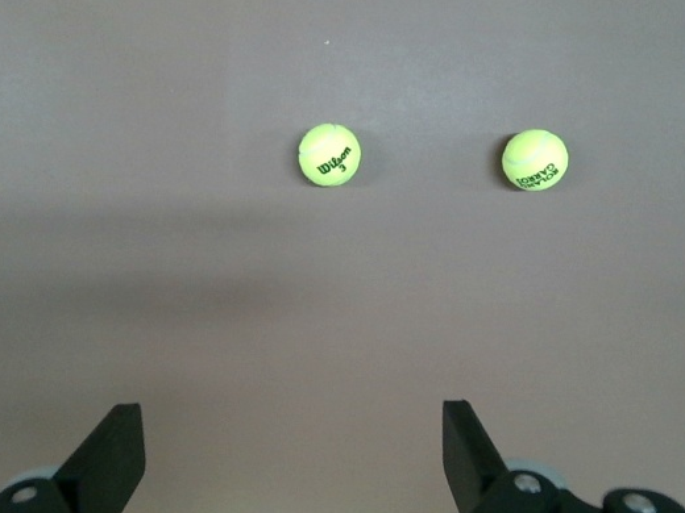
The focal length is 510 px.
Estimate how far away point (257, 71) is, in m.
0.574
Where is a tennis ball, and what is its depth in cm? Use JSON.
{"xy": [328, 150], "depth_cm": 54.0}
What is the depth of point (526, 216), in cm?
61.1
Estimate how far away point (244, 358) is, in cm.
62.7
